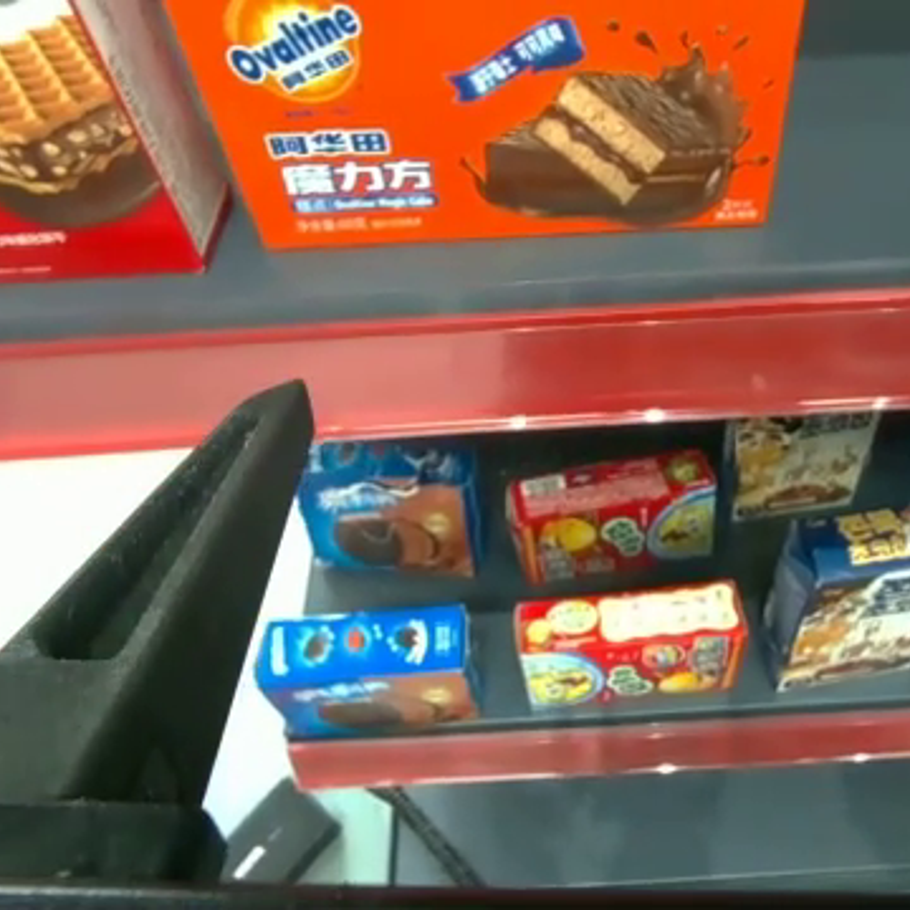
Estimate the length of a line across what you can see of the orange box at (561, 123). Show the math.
Real span ≈ 17.0 cm
Edge pixels: (216, 123), (782, 123)
Span in pixels = 782 − 216 = 566 px
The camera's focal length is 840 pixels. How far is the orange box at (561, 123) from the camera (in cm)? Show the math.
Distance from the camera = focal length × real span ÷ span in pixels = 840 × 17.0 ÷ 566 = 25.2 cm
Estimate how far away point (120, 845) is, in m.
0.068
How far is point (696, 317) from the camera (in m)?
0.267
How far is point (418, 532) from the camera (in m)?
0.624
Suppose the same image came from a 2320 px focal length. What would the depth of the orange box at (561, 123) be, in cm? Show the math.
Distance from the camera = focal length × real span ÷ span in pixels = 2320 × 17.0 ÷ 566 = 69.7 cm
